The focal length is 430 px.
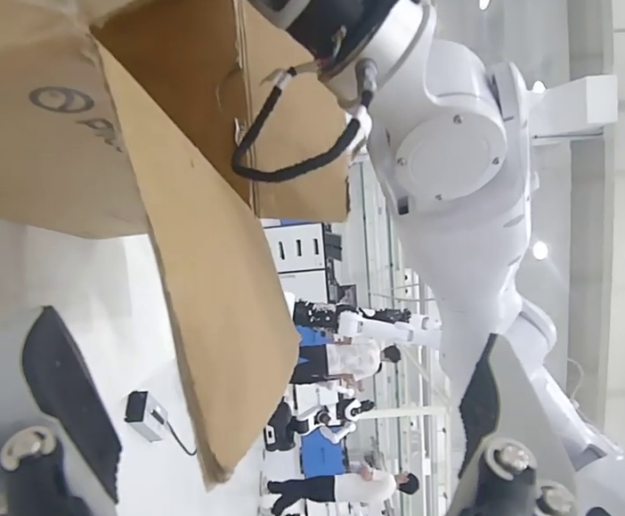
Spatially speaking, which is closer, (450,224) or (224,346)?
(224,346)

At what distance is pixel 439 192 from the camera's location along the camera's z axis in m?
0.329

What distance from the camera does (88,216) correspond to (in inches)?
11.51

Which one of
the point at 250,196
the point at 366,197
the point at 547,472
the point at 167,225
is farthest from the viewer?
the point at 366,197

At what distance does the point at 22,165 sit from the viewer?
18.3 centimetres

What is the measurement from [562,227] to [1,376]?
6.390 meters

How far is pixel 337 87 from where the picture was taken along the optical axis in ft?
0.982

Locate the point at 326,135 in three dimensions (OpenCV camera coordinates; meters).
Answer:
(0.014, -0.128, 0.470)

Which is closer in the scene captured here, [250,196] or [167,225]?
[167,225]

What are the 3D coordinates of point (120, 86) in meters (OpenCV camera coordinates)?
(-0.052, -0.047, 0.118)

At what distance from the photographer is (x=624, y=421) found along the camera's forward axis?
4832 mm

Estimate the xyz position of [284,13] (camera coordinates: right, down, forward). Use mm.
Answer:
(-17, -142, 266)

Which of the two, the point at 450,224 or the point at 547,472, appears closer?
the point at 547,472

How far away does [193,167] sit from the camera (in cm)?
17.5

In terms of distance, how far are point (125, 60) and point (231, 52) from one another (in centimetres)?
10.7

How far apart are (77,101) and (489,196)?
0.287 meters

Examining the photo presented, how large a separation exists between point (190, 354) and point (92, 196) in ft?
0.586

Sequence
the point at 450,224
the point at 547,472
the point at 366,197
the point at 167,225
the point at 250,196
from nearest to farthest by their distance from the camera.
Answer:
the point at 547,472, the point at 167,225, the point at 450,224, the point at 250,196, the point at 366,197

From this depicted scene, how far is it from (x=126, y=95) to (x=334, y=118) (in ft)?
1.240

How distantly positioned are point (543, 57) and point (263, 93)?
6225 mm

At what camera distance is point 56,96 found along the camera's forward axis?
130 mm

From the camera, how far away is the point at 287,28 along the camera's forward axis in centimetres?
27.7

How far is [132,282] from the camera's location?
48.1 centimetres
